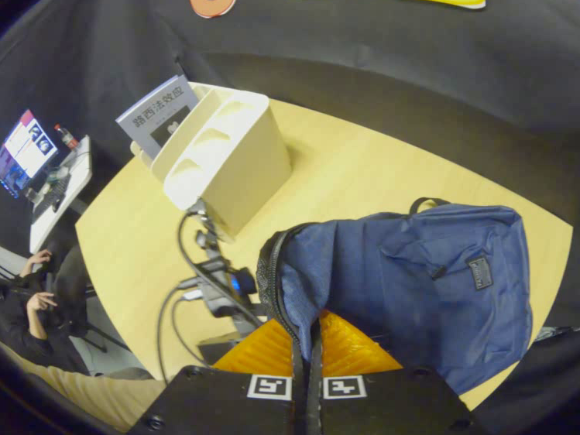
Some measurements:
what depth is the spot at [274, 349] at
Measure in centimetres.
9.6 cm
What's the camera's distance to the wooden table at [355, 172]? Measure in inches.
19.3 in
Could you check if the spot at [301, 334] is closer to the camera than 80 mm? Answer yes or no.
No
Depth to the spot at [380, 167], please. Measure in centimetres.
48.0 cm
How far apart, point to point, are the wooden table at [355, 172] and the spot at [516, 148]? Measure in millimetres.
317 mm
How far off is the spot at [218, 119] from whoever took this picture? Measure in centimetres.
41.1 cm
